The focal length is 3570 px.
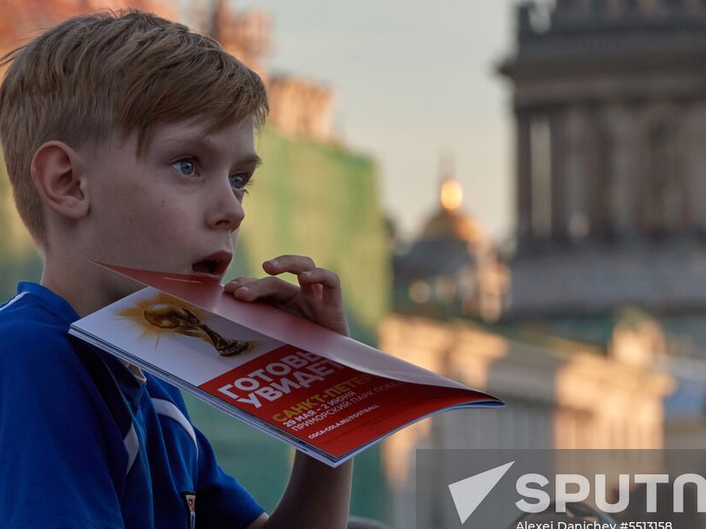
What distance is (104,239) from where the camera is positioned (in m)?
4.97

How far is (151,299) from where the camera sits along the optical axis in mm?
4827

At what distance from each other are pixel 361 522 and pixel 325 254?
59.7 m

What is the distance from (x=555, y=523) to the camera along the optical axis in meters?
6.00

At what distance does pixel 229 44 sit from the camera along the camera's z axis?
68.4m

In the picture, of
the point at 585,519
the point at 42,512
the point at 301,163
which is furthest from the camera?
the point at 301,163

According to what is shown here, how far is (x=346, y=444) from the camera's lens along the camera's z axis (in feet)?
15.4

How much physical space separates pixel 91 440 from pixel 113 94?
480mm

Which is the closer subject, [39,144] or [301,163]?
[39,144]

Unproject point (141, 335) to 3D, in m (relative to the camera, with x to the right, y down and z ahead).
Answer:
(-0.28, 0.10, 4.76)

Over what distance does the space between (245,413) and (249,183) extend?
1.83 ft

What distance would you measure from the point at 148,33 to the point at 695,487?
1790 millimetres

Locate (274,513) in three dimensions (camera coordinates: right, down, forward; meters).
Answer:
(-0.12, 0.37, 5.33)

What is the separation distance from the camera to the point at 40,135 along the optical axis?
4926 mm

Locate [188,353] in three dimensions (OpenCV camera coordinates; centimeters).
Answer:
(-22, 12, 480)

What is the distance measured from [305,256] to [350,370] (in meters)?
0.22

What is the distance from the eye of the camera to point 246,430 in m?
57.7

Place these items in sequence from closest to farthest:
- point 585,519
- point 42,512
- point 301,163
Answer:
point 42,512 → point 585,519 → point 301,163

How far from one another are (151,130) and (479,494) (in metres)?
1.44

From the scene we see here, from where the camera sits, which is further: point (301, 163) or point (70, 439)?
point (301, 163)

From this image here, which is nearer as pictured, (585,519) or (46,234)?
(46,234)

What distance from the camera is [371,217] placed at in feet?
233

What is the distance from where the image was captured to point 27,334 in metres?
4.79
